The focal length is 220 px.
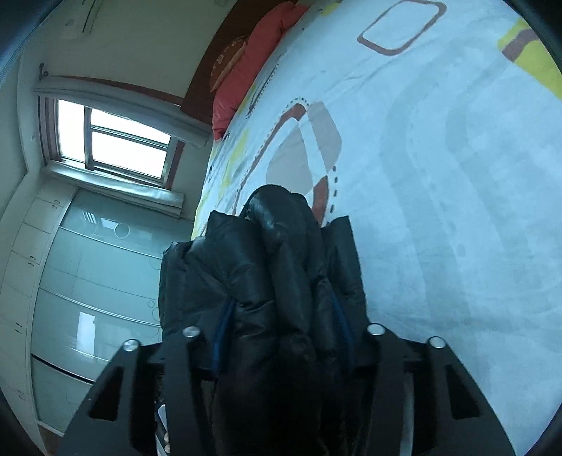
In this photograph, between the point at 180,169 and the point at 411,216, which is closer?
the point at 411,216

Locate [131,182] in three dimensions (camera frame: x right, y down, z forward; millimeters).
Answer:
(-1650, -586, 1873)

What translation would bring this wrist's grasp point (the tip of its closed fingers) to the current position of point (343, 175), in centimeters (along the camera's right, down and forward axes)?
(4.6, -8.5, 3.4)

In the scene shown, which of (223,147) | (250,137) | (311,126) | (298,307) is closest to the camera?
(298,307)

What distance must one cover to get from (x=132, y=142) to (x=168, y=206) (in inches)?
32.45

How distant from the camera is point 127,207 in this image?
205.3 cm

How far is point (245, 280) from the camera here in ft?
0.339

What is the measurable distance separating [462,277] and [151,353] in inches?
5.44

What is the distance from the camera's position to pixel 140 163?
1.885 meters

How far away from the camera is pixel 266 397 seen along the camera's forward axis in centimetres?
7.6

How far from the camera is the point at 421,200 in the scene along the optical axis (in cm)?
10.1

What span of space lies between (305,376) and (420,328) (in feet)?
0.196

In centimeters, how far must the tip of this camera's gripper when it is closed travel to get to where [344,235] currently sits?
5.4

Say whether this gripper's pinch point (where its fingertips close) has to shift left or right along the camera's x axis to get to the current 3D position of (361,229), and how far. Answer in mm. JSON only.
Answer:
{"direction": "right", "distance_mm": 49}

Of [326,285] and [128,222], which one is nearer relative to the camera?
[326,285]

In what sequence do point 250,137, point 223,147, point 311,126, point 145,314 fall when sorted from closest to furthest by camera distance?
point 311,126
point 250,137
point 223,147
point 145,314

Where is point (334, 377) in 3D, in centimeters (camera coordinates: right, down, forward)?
(2.3, 6.4, 8.2)

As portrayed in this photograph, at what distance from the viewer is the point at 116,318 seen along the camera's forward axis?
1.448 metres

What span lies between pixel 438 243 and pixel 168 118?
183.1cm

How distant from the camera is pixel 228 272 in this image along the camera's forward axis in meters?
0.110

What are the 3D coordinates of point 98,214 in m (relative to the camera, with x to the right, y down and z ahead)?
(-2.109, -0.261, 1.786)

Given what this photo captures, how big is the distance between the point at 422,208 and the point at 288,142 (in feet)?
0.706

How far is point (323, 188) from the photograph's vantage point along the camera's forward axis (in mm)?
183

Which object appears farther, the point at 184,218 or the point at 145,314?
the point at 184,218

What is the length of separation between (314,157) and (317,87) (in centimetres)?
12.9

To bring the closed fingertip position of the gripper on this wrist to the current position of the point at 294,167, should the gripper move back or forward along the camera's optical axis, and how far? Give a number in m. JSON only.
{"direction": "forward", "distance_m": 0.112}

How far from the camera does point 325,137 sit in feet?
0.652
